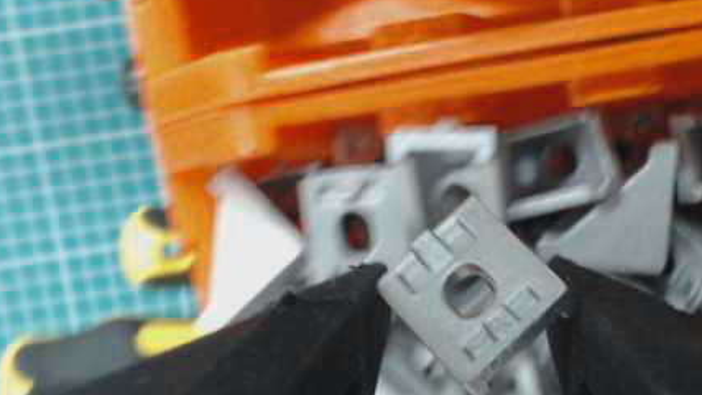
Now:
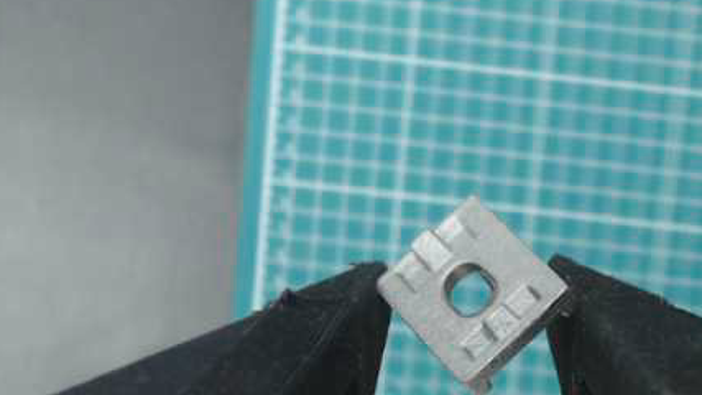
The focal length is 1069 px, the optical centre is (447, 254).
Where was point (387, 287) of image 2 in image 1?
moved
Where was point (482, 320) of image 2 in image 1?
moved
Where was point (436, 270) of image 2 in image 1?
moved
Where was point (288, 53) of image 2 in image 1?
out of view
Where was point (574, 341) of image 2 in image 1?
on the gripper
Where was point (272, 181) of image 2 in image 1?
out of view
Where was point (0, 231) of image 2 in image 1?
out of view
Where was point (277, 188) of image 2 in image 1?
out of view
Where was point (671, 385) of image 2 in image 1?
on the gripper
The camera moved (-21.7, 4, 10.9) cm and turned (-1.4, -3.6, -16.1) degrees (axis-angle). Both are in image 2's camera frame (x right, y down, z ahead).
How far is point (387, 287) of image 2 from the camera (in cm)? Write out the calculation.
Match in image 1: it moved, so can't triangulate
Estimated depth: about 13.7 cm
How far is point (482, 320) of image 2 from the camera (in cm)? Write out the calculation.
Match in image 1: it moved, so can't triangulate
Estimated depth: about 13.2 cm
